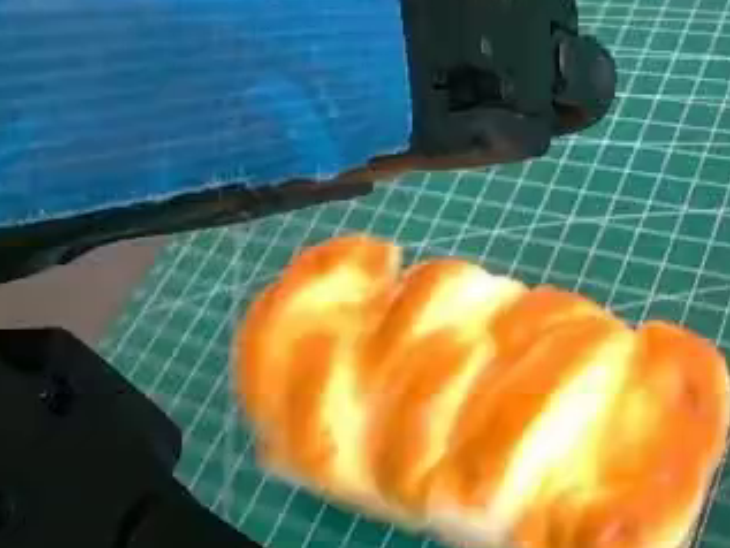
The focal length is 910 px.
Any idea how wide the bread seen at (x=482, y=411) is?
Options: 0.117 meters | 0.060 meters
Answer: 0.060 meters
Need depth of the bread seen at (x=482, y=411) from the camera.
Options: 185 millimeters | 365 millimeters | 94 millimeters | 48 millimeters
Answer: 185 millimeters
